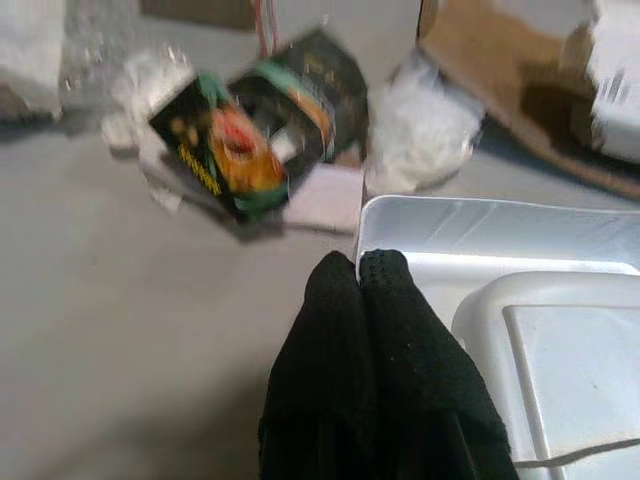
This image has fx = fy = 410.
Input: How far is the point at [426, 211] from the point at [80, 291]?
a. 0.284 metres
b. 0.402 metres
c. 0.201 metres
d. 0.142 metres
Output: d. 0.142 metres
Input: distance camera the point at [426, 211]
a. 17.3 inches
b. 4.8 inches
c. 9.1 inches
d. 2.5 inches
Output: b. 4.8 inches
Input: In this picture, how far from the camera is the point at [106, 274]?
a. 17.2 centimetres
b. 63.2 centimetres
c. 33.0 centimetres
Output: a. 17.2 centimetres
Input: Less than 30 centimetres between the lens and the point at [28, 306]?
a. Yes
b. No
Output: a. Yes
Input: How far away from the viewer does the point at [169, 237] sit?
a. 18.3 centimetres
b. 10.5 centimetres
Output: a. 18.3 centimetres
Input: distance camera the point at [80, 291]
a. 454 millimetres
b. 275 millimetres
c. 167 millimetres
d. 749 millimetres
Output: c. 167 millimetres
